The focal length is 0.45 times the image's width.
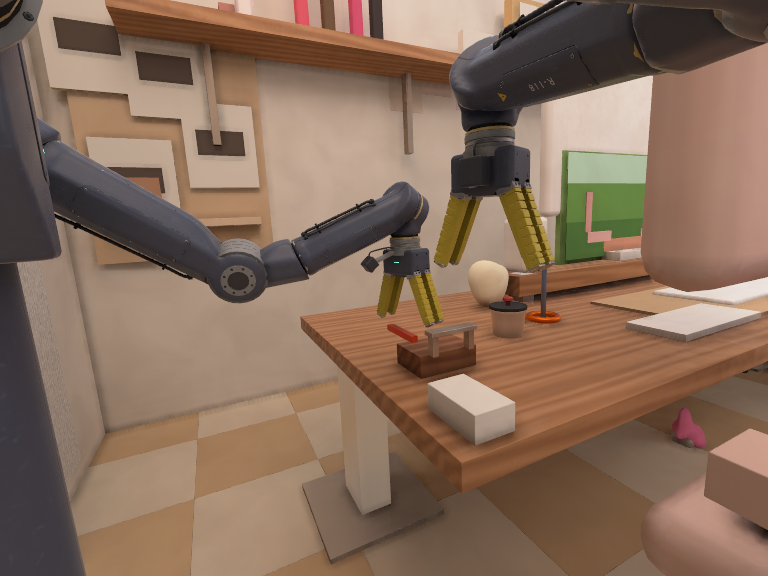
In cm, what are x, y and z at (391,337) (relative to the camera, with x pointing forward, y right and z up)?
(108.1, 2.2, -14.7)

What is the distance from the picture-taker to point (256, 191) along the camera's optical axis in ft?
7.03

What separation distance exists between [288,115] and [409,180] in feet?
2.99

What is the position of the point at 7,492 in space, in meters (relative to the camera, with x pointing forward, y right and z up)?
(0.336, -0.347, -0.188)

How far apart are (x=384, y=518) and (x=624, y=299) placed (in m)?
1.20

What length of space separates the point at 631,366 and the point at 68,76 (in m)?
2.49

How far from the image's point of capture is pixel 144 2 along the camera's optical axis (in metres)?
1.60

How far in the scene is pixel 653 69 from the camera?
0.871 feet

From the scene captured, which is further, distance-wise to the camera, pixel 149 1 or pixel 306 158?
pixel 306 158

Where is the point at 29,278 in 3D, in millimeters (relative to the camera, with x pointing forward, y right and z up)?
(1050, -1022, 27)

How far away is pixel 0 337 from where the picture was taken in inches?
13.12

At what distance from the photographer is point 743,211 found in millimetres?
505

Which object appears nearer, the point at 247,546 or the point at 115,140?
the point at 247,546

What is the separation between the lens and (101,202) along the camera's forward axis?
539 millimetres

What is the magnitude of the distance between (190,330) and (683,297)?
7.822ft

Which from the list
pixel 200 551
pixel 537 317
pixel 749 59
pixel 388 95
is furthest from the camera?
pixel 388 95

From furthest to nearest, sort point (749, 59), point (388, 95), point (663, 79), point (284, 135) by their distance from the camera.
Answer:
point (388, 95) > point (284, 135) > point (663, 79) > point (749, 59)

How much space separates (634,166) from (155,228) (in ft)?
6.69

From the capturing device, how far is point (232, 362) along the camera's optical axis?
2272mm

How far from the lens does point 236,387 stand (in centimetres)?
230.2

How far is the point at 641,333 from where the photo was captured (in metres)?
1.00

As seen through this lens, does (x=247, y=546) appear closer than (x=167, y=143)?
Yes

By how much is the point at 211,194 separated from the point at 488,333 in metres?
1.74
